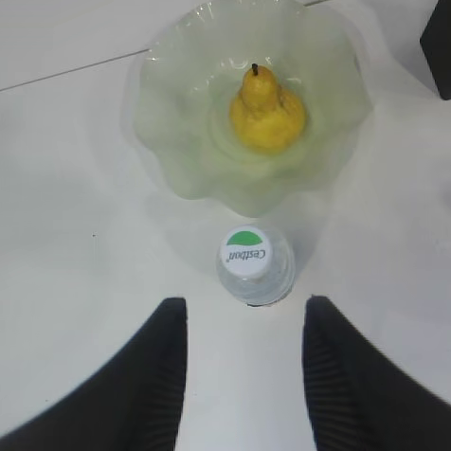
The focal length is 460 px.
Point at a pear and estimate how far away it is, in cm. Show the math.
Location: (266, 112)
Edge pixels: (239, 139), (287, 90)
Size in pixels = √((287 − 239)² + (139 − 90)²) = 69 px
Physical size ≈ 6.3 cm
Depth = focal length × physical size ÷ size in pixels = 460 × 6.3 ÷ 69 = 42.0 cm
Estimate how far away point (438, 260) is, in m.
0.44
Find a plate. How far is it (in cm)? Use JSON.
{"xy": [179, 148], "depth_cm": 45.7}
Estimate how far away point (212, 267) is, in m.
0.46
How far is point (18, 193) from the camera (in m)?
0.50
